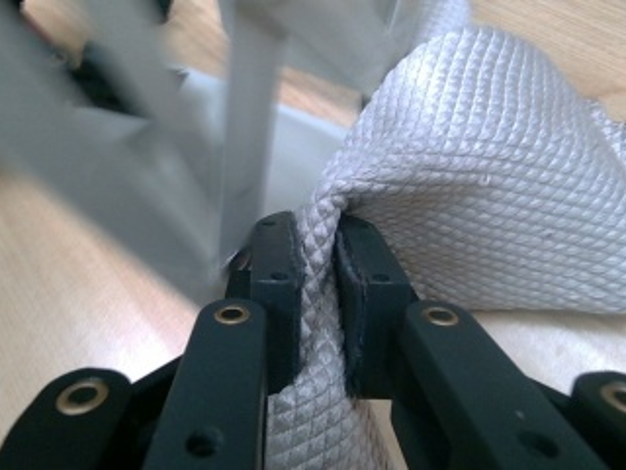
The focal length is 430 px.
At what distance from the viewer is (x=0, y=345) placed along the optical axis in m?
0.144

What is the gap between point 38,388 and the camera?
136 millimetres

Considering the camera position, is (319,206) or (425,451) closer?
(425,451)

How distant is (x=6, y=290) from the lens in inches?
6.09

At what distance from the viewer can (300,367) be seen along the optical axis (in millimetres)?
82

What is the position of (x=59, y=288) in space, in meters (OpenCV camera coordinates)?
(-0.095, 0.020, 0.152)

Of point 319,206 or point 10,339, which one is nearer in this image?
point 319,206

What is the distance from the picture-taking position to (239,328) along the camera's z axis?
68 mm

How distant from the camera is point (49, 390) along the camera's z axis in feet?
0.185

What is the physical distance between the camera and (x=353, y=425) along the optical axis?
0.081 metres

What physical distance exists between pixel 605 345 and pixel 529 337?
23 mm

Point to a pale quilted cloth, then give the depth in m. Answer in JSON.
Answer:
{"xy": [490, 175], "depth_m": 0.091}

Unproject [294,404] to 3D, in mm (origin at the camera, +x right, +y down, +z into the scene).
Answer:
(-4, 31, 78)

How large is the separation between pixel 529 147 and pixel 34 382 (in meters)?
0.162

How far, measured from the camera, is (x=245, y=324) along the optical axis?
0.225 feet

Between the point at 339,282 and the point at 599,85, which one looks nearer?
the point at 339,282

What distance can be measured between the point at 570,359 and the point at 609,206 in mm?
50

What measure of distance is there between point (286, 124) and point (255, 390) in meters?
0.133
